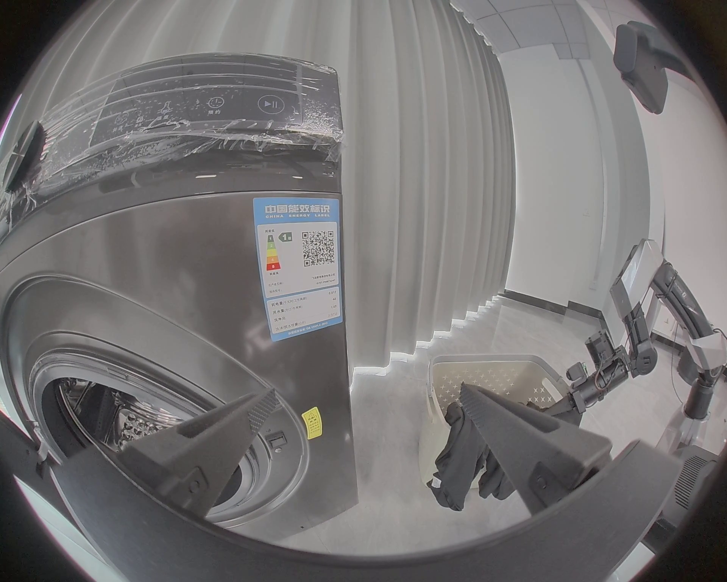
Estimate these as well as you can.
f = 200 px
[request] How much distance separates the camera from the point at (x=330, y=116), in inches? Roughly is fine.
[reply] 5 in, roughly.
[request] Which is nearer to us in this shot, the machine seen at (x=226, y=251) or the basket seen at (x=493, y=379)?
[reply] The nearer one is the machine.
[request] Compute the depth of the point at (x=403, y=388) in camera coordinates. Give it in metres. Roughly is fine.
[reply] Looks like 0.84 m.
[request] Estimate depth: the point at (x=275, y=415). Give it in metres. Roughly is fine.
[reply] Somewhere near 0.17 m.
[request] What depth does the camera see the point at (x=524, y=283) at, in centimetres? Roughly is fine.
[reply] Looks like 176 cm.
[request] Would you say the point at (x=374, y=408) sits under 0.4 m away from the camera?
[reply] no
